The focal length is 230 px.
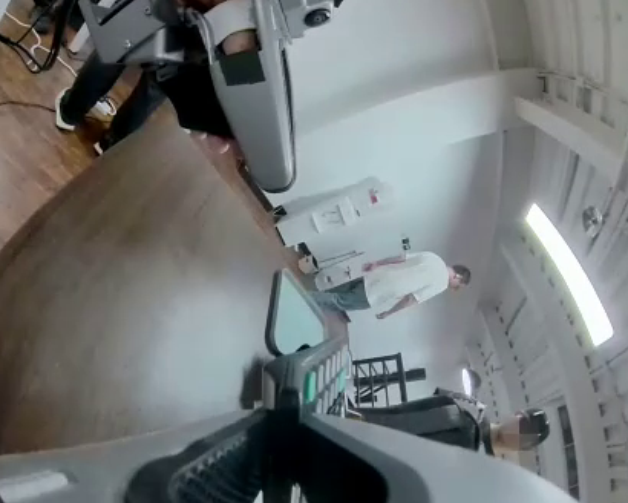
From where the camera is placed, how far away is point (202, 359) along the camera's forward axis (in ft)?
0.907

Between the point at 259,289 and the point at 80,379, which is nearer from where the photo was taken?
the point at 80,379

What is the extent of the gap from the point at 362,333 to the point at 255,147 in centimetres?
461.3

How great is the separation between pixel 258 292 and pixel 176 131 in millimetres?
364

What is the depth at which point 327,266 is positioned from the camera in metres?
3.160

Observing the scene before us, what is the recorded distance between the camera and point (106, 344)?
16.2 centimetres

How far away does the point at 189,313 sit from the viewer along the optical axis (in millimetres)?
285

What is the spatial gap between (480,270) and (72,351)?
4.046m

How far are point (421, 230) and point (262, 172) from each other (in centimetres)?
301.6

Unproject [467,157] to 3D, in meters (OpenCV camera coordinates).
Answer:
(1.558, -0.998, 2.165)

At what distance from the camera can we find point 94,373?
0.453 feet

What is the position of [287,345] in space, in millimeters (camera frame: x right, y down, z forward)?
(-59, 215, 494)

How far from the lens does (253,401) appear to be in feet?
1.107

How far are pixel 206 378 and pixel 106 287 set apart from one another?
18.1 centimetres

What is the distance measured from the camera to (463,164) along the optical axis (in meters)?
2.232

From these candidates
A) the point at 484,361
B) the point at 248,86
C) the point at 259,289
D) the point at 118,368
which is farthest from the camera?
the point at 484,361

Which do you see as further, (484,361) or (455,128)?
(484,361)

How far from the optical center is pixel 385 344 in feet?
14.925

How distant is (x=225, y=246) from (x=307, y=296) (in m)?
0.363

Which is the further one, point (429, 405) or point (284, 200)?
point (284, 200)

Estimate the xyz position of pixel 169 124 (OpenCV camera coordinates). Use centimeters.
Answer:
(-25.5, -24.6, 36.5)

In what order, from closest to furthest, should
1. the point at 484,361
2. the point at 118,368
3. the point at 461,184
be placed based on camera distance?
1. the point at 118,368
2. the point at 461,184
3. the point at 484,361

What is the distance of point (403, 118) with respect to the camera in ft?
6.036
